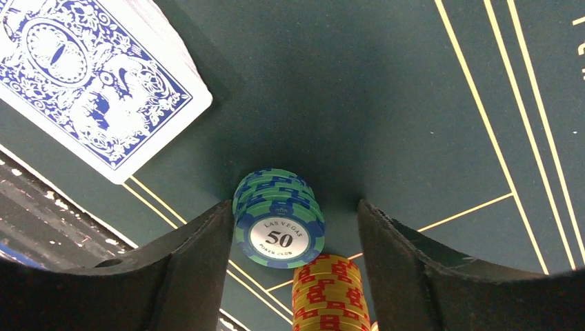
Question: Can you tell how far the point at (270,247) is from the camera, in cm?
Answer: It's about 13.4 cm away.

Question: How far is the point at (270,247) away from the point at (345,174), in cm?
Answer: Best guess: 4.8 cm.

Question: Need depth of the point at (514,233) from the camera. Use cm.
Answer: I'd say 15.4 cm.

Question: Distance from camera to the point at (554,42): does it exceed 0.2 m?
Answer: No.

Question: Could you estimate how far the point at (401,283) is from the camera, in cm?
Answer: Estimated at 8.8 cm.

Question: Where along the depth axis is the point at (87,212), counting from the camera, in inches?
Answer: I'd say 6.4 in.

